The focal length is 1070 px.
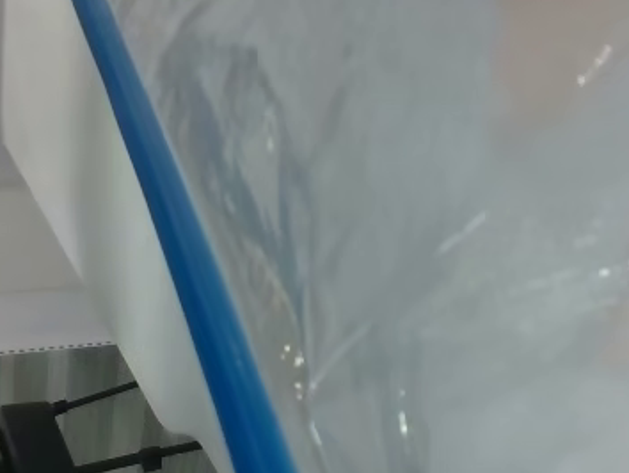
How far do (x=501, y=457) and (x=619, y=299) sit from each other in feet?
0.195

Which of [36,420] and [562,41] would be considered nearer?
[562,41]

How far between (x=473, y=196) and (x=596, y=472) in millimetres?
95

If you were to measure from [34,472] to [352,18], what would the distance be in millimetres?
345

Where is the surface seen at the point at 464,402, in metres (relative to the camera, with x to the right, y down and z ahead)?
(0.046, 0.051, 0.324)

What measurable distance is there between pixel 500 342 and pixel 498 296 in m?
0.014

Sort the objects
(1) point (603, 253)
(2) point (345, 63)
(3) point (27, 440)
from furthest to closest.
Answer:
(3) point (27, 440)
(2) point (345, 63)
(1) point (603, 253)

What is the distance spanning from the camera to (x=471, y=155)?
0.341 metres

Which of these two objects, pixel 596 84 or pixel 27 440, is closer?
pixel 596 84

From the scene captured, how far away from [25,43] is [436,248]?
1.900 feet

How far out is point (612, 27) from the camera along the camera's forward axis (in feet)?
0.980

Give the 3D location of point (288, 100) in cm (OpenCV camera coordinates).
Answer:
(-1.0, -5.3, 42.0)

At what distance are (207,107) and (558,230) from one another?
0.597 ft

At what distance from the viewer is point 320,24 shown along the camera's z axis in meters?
0.417

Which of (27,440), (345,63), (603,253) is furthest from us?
(27,440)

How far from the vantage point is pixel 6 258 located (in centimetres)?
158.9

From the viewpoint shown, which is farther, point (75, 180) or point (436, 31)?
point (75, 180)

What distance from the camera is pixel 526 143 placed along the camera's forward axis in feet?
1.059

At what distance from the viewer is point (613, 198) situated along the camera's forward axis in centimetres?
29.4

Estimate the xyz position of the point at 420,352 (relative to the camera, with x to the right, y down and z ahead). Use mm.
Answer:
(34, 37, 339)

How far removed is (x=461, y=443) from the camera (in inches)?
12.65

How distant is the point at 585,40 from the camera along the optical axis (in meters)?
0.307

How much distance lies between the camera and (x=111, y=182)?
2.150 ft
